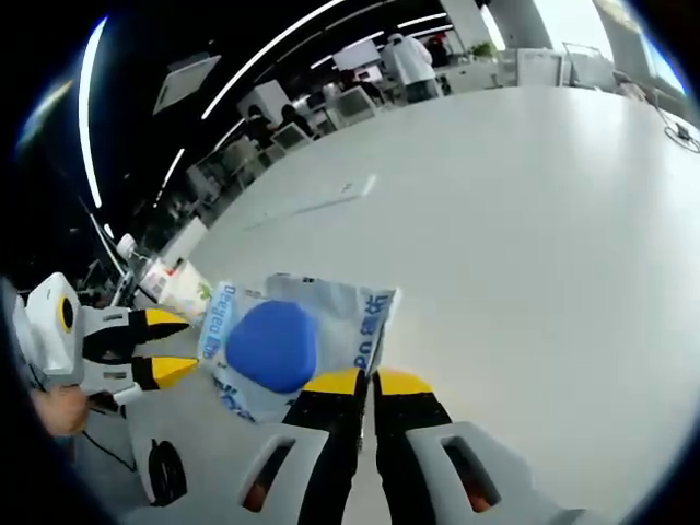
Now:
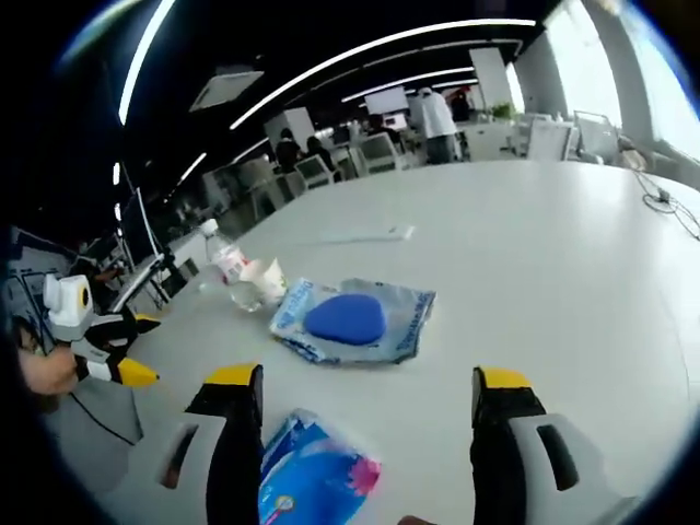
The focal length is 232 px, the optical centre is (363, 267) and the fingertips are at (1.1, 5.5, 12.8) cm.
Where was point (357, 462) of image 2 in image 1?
out of view
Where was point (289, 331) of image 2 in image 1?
[213, 364]
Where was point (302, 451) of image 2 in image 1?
out of view
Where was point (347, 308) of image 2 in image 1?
[267, 327]
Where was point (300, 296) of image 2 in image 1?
[222, 310]
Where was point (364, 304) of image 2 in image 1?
[287, 319]
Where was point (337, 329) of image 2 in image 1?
[255, 363]
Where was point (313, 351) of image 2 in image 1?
[233, 396]
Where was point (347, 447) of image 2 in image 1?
out of view
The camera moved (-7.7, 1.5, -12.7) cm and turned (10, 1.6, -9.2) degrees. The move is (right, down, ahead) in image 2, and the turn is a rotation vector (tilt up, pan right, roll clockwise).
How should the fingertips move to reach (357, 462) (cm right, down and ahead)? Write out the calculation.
Match in image 1: out of view, so can't triangulate
Estimated depth ≈ 13.4 cm
Right of the camera ≈ -0.5 cm
Down from the camera ≈ 15.3 cm
From the fingertips = (right, down, depth) − fingertips = (-0.5, 15.3, 13.4) − (1.1, 5.5, 12.8) = (-1.6, 9.8, 0.6) cm
Between the fingers? no
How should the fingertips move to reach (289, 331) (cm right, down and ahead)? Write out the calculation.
Match in image 1: (213, 364)
Lens distortion: too large to triangulate
Estimated depth ≈ 29.1 cm
Right of the camera ≈ -9.9 cm
Down from the camera ≈ 8.7 cm
From the fingertips = (right, down, depth) − fingertips = (-9.9, 8.7, 29.1) − (1.1, 5.5, 12.8) = (-11.0, 3.2, 16.3) cm
Between the fingers? no
